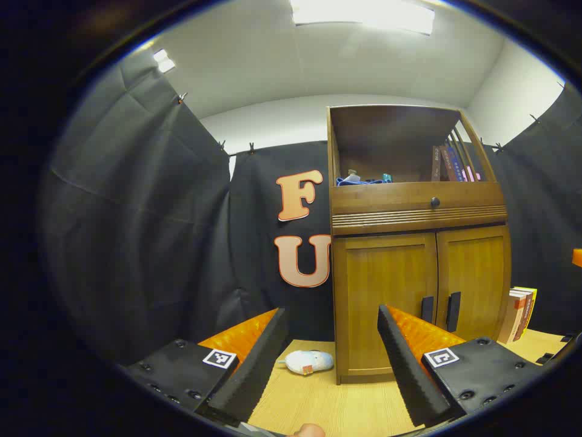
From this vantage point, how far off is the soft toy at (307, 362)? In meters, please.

0.512 m or so.

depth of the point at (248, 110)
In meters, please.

2.228 m.

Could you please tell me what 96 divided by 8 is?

96 divided by 8 is 12.

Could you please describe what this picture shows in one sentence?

A gripper with two black and orange fingers reaches over a light surface towards a brown cabinet, with books, a small pale plush-like object and dark curtains bearing the letters F and U around it.

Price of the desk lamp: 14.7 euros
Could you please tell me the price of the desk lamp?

The desk lamp costs 14.7 euros.

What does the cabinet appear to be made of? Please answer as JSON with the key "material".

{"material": "wood"}

